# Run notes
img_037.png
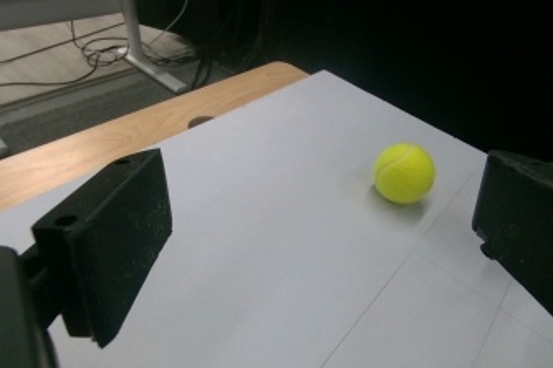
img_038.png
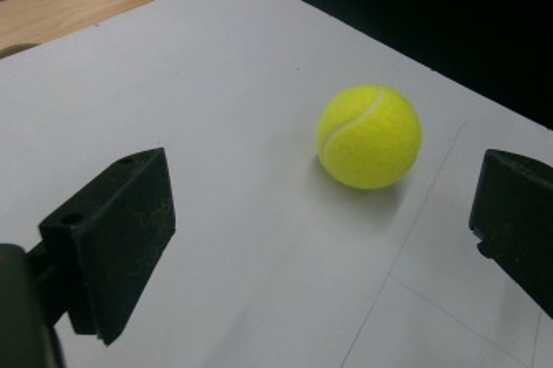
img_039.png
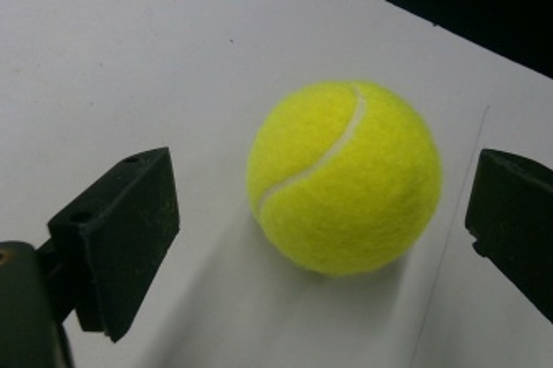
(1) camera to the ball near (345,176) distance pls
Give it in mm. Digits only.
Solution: 97
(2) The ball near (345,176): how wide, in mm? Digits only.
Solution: 61
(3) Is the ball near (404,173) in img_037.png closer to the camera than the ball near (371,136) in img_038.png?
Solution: no
